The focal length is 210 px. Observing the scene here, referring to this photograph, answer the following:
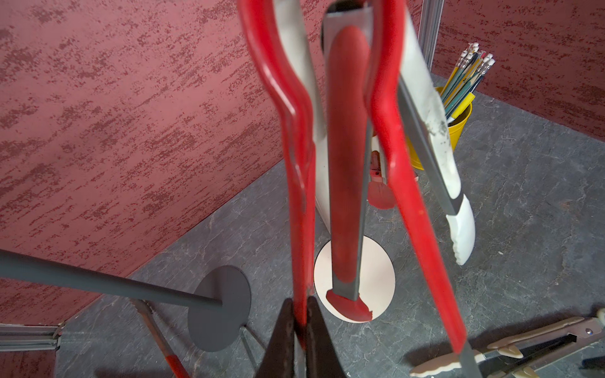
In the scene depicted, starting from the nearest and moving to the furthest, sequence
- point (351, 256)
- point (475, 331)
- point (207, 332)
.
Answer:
point (351, 256), point (475, 331), point (207, 332)

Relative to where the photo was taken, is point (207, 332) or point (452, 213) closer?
point (452, 213)

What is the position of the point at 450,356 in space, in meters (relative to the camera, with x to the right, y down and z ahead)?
(0.200, 0.210, 0.281)

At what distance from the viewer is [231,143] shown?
0.470m

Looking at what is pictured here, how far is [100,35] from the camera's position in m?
0.273

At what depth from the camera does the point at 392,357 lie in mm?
312

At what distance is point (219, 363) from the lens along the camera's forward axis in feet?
1.230

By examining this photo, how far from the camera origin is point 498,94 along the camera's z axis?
51.0 centimetres

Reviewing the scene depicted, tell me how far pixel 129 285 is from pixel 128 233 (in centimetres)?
28.0

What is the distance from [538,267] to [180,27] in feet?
2.037

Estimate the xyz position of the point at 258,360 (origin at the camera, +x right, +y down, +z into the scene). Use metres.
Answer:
(-0.070, 0.274, 0.359)

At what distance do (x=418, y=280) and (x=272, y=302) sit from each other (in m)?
0.258

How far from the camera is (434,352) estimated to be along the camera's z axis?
30.2cm

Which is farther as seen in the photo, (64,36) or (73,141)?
(73,141)

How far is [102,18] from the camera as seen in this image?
10.47 inches

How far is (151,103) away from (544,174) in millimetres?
678

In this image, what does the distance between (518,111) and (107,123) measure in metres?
0.766

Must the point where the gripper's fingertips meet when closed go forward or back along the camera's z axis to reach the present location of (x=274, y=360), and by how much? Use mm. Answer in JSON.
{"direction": "back", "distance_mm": 33}

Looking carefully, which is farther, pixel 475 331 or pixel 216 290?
pixel 216 290

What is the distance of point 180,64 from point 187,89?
37 mm

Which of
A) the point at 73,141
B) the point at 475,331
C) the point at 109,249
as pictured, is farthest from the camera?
the point at 109,249

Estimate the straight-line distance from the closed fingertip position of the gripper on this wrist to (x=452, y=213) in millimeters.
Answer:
115

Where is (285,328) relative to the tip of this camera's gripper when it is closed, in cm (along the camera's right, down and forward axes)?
(-0.5, -0.4, -2.1)

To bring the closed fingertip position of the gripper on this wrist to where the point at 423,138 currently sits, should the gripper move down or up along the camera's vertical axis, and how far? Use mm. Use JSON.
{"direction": "up", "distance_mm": 73}

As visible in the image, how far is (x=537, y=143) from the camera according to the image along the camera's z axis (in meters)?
0.397

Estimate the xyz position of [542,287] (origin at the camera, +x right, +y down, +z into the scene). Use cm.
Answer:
(34.4, 13.4, 30.1)

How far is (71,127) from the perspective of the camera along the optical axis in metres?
0.315
